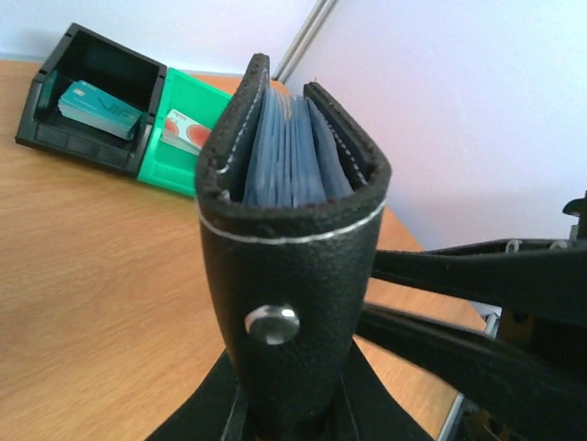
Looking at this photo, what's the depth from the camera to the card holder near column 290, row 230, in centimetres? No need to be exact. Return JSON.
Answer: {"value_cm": 4}
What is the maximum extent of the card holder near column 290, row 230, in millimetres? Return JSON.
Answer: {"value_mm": 72}
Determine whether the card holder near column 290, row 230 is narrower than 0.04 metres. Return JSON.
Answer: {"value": true}
